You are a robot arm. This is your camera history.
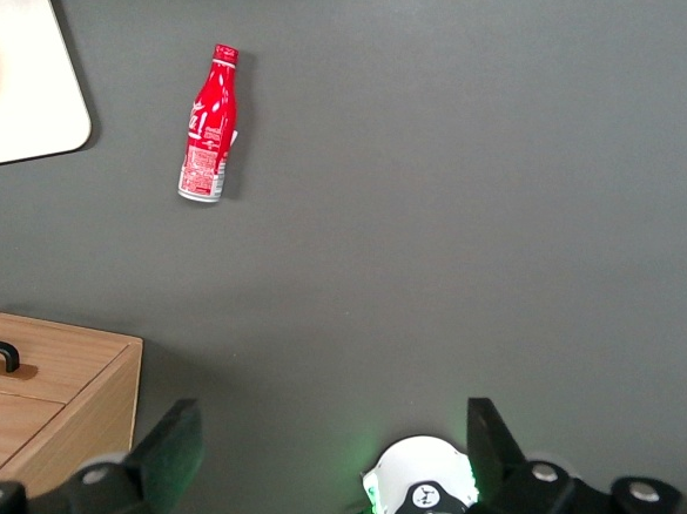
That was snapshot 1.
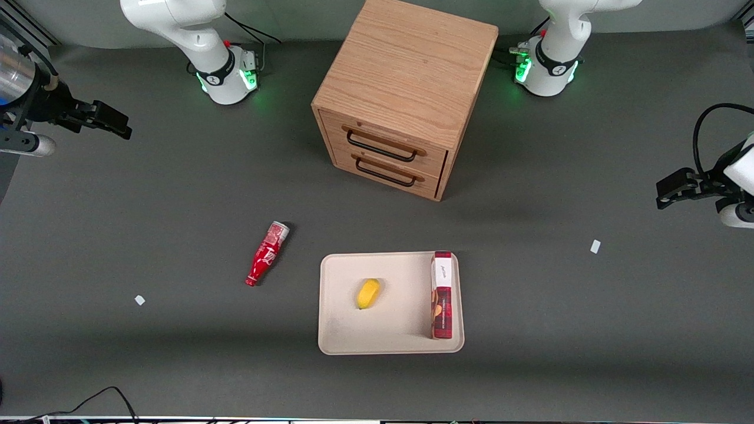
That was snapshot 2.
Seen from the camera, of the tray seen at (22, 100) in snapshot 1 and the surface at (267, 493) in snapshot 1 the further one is the surface at (267, 493) in snapshot 1.
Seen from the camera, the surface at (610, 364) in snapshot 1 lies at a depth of 72 centimeters.
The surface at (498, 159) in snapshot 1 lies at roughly 62 centimeters from the camera.
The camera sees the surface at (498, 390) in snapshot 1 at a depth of 73 centimeters.
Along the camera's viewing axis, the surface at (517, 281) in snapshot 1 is 67 centimeters out.
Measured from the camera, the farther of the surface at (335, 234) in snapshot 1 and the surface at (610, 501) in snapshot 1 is the surface at (335, 234) in snapshot 1.
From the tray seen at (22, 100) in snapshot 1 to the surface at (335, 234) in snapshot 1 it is 43 centimeters.
